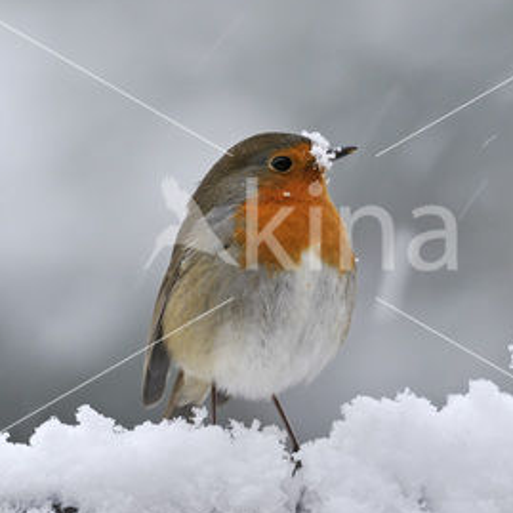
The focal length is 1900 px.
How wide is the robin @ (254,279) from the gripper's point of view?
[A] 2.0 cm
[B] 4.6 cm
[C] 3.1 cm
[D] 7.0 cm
D
